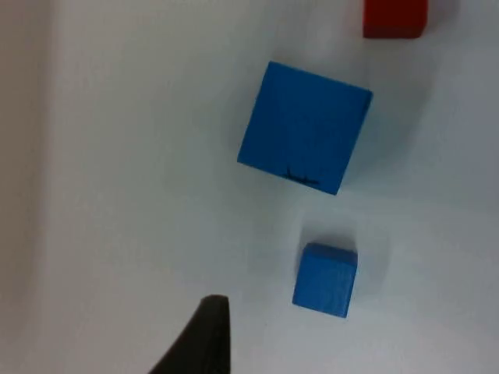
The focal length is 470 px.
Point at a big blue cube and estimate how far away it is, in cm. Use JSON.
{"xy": [304, 127], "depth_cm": 23.4}
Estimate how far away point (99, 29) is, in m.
0.308
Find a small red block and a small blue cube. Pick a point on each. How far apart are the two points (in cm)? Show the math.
Small red block: at (395, 19), depth ≈ 24.4 cm
Small blue cube: at (327, 279), depth ≈ 25.8 cm
Difference across the image ≈ 13.9 cm
Depth difference = 25.8 - 24.4 = 1.4 cm
Distance = √(difference across the image² + depth difference²) = √(13.9² + 1.4²) = 14.0 cm
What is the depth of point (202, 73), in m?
0.295
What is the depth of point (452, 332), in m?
0.272
